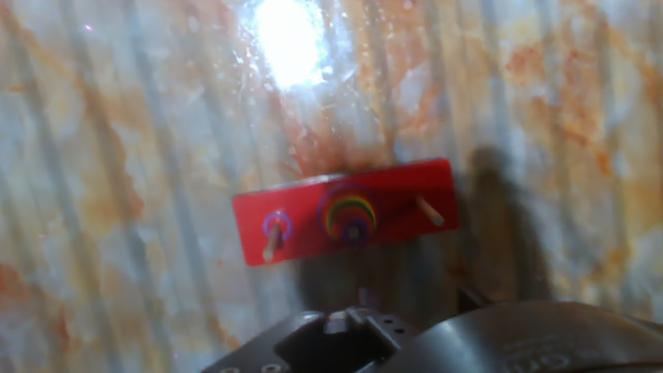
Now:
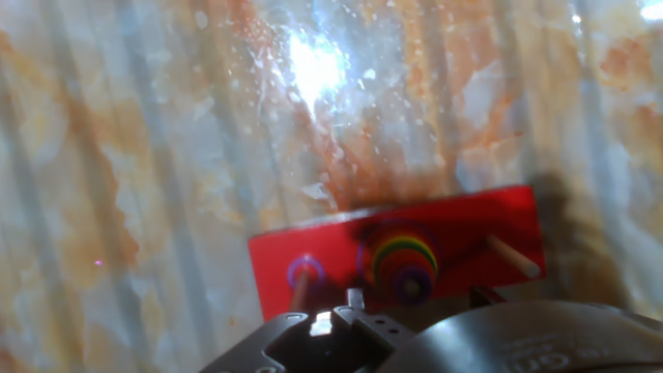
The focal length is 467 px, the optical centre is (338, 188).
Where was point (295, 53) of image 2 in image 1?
[269, 52]
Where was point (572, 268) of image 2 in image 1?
[480, 221]
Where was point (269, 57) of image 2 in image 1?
[248, 55]
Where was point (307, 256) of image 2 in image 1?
[278, 211]
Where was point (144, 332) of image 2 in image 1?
[150, 271]
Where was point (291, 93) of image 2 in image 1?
[266, 84]
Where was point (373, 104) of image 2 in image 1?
[330, 93]
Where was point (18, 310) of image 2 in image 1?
[46, 255]
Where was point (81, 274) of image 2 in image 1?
[98, 225]
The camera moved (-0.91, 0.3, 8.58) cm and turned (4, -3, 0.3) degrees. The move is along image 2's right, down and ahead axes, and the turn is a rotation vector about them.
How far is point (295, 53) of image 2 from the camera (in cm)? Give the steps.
In image 1: (269, 52)
Lens distortion: small
Corrected for the turn = (269, 52) rotated by (-4, 3, -0.3) degrees = (294, 88)
Shift in y = 88 - 53 = 35 px
Pixels from centre = 88 - 188 = -100 px
Depth = (focal length · move down - pixels from centre · move ahead) / shift = (467 · 0.3 - (-100) · 8.58) / 35 = (140.1 - (-858)) / 35 = 998.1 / 35 = 28.5 cm
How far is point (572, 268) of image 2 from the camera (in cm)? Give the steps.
In image 1: (480, 221)
Lens distortion: small
Corrected for the turn = (480, 221) rotated by (-4, 3, -0.3) degrees = (509, 254)
Shift in x = 509 - 572 = -63 px
Pixels from centre = 509 - 338 = 171 px
Depth = (focal length · move right - pixels from centre · move ahead) / shift = (467 · (-0.91) - 171 · 8.58) / (-63) = (-424.97 - 1467.18) / (-63) = -1892.15 / (-63) = 30.0 cm
